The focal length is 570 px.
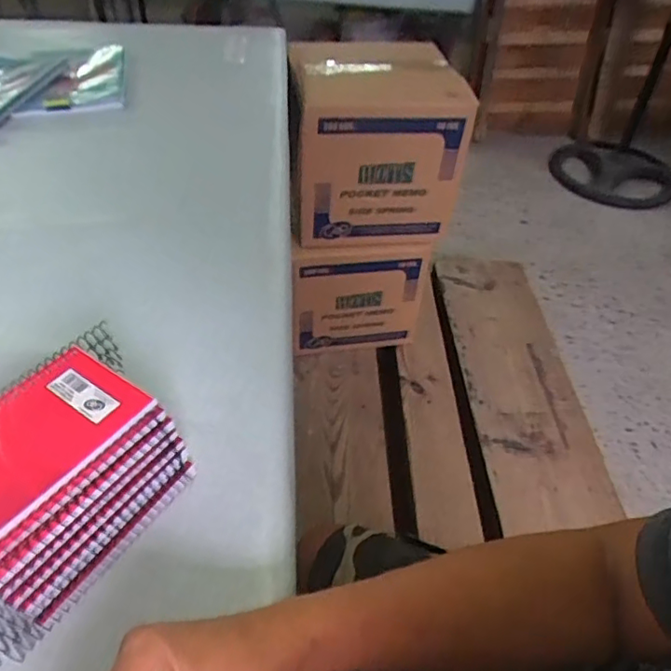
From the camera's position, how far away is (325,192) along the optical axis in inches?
41.16

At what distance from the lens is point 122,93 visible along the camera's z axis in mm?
828

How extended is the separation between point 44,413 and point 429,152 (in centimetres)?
83.1

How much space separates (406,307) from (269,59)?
1.953 feet

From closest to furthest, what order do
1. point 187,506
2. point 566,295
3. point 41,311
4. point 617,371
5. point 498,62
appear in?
1. point 187,506
2. point 41,311
3. point 617,371
4. point 566,295
5. point 498,62

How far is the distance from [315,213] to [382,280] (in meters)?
0.221

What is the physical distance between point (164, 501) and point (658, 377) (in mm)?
1484

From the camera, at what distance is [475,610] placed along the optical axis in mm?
324

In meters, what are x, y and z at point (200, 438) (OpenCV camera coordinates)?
(-0.103, 0.079, 0.432)

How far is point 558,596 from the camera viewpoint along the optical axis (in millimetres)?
324

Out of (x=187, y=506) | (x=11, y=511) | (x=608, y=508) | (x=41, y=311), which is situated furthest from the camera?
(x=608, y=508)

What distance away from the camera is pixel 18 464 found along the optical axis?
0.323 m

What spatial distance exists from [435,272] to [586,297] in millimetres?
560

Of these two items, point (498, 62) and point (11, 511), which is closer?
point (11, 511)

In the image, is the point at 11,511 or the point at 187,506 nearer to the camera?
the point at 11,511

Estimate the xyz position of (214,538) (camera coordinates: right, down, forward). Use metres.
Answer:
(-0.080, 0.135, 0.376)

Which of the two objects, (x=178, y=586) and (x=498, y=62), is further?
(x=498, y=62)

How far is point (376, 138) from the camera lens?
97.1 cm

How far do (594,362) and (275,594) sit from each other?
1.446 meters

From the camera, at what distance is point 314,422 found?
1.193 metres

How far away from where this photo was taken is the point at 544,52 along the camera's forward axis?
2.164 metres

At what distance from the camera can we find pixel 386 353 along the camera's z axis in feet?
4.364

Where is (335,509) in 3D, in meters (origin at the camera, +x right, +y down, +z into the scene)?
(0.001, 0.339, 1.102)
